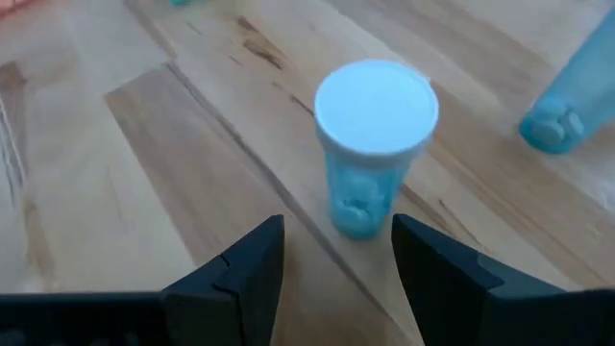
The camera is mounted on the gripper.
Input: Relative to the gripper's current aim, how far over and up or down is the white cap at 374,144?
A: right by 0.2 cm, up by 4.0 cm B: right by 0.2 cm, down by 4.0 cm
Output: A
